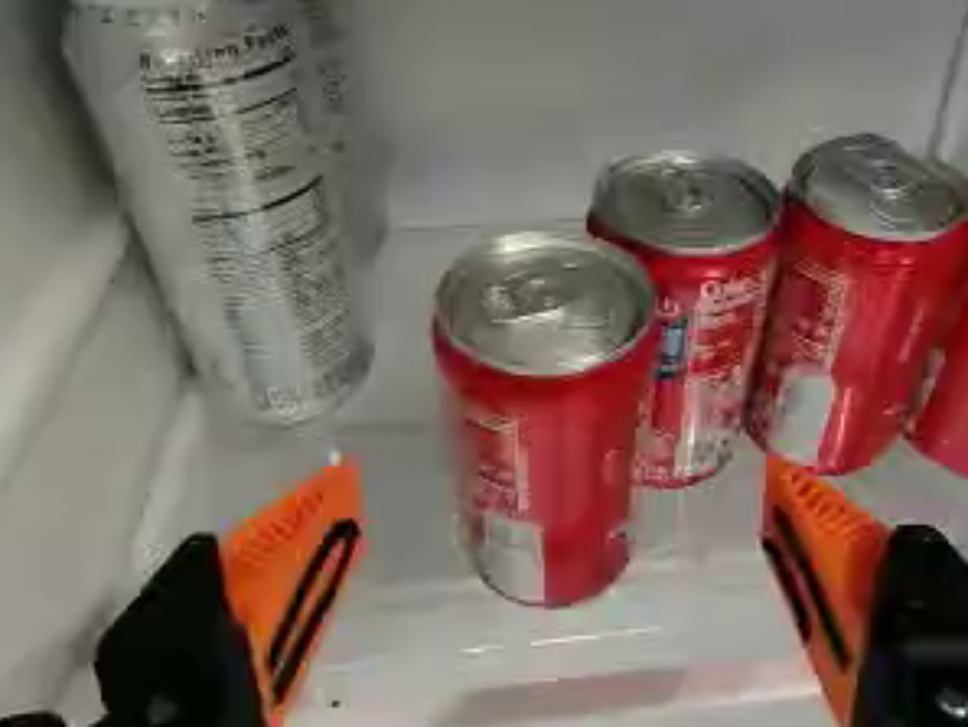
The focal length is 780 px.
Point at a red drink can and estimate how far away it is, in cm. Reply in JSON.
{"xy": [695, 213], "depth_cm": 22.0}
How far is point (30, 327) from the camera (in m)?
0.211
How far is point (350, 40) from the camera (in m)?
0.344
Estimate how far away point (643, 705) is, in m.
0.220
